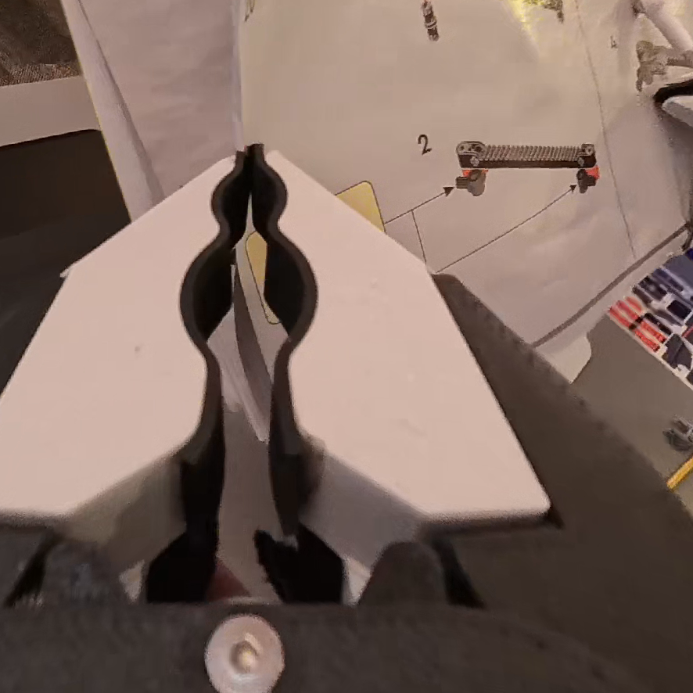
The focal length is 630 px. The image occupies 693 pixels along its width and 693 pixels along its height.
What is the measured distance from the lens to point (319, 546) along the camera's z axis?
1.040ft

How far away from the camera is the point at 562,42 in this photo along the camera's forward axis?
0.645 ft

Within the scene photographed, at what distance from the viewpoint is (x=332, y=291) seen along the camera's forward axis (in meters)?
0.093

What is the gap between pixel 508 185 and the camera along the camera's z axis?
19.4cm

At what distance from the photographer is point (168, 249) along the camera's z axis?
0.316 feet

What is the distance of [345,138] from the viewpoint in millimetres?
160

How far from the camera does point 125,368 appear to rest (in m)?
0.078

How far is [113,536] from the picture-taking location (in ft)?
0.226

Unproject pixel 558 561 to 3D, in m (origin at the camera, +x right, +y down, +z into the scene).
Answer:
(0.019, 0.019, 0.068)

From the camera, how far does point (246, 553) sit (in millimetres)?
300

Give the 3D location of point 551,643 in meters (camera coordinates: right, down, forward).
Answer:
(0.015, 0.022, 0.059)
